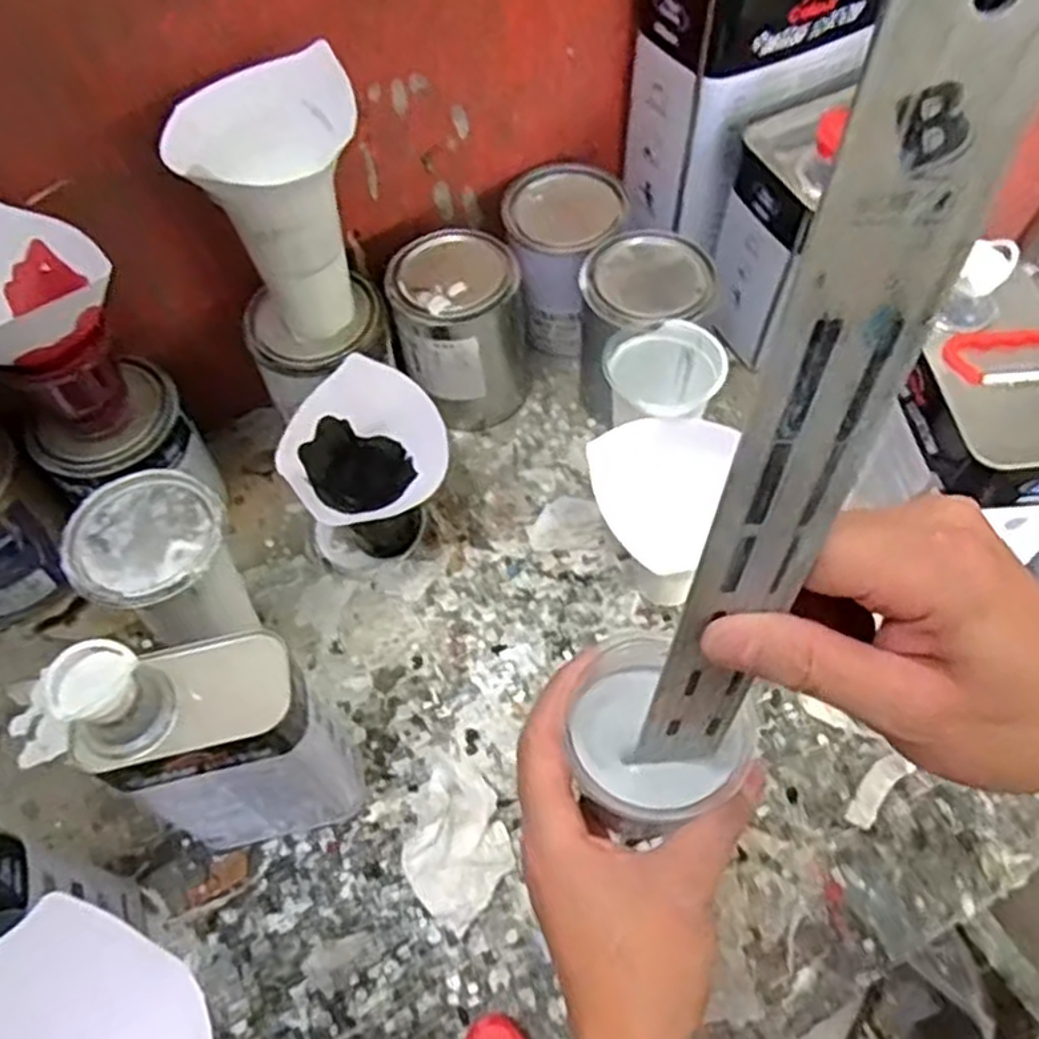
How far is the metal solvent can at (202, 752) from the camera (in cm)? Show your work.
Edge pixels: (67, 750), (357, 750)
Actual span ≈ 17.3 cm
Apparent span = 357 − 67 = 290 px
Focal length ≈ 870 px
Distance = focal length × actual span ÷ apparent span = 870 × 17.3 ÷ 290 = 51.9 cm
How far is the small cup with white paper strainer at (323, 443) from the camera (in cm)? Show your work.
Edge pixels: (361, 354), (361, 572)
Actual span ≈ 16.8 cm
Apparent span = 572 − 354 = 218 px
Distance = focal length × actual span ÷ apparent span = 870 × 16.8 ÷ 218 = 67.0 cm
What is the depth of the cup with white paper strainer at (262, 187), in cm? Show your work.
Edge pixels: (316, 41), (316, 343)
Actual span ≈ 20.7 cm
Apparent span = 343 − 41 = 302 px
Distance = focal length × actual span ÷ apparent span = 870 × 20.7 ÷ 302 = 59.6 cm
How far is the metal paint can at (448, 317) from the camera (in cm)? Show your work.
Edge pixels: (438, 231), (492, 427)
Actual span ≈ 17.2 cm
Apparent span = √((492 − 438)² + (427 − 231)²) = 203 px
Distance = focal length × actual span ÷ apparent span = 870 × 17.2 ÷ 203 = 73.7 cm
